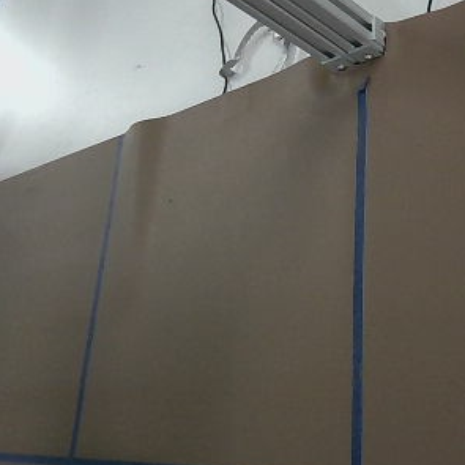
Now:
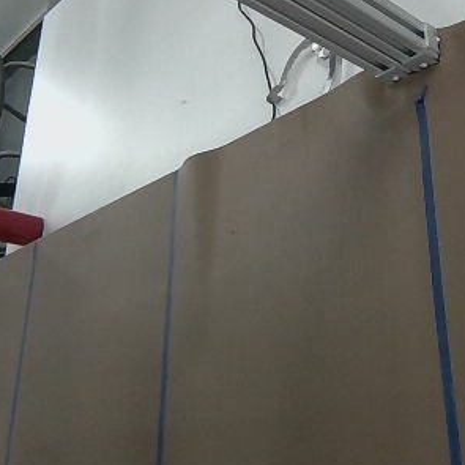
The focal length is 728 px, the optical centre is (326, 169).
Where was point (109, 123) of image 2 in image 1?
[62, 80]
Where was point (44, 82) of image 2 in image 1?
[1, 31]
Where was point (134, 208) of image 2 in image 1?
[77, 168]
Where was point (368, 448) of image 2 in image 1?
[277, 419]
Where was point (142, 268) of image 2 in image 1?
[79, 228]
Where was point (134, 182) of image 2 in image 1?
[81, 141]
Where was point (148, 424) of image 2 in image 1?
[70, 381]
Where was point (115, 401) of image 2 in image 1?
[40, 356]
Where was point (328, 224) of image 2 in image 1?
[263, 201]
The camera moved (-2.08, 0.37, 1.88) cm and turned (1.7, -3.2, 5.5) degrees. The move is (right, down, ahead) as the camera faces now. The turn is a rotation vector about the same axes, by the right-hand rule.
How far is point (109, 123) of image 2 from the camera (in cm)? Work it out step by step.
In image 1: (62, 80)
Lens distortion: small
Corrected for the turn = (62, 80) rotated by (-1.7, 3.2, -5.5) degrees = (102, 126)
Shift in x = 102 - 109 = -7 px, too small to triangulate
Depth by eye: about 136.5 cm
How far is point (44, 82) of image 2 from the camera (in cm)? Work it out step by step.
In image 1: (1, 31)
Lens distortion: small
Corrected for the turn = (1, 31) rotated by (-1.7, 3.2, -5.5) degrees = (40, 85)
Shift in x = 40 - 44 = -4 px, too small to triangulate
Depth by eye: about 165.9 cm
